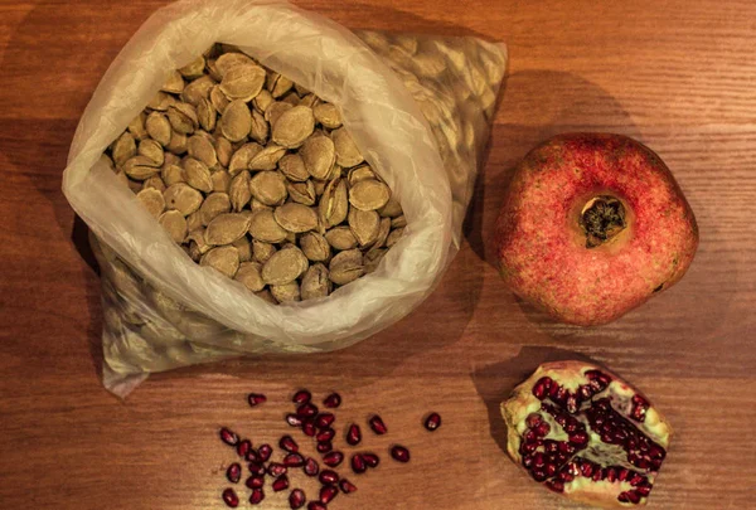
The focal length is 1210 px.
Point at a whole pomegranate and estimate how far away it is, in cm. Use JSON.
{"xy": [592, 227], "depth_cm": 54.3}
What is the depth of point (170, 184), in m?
0.571
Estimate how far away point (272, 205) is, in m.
0.567
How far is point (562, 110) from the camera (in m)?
0.610
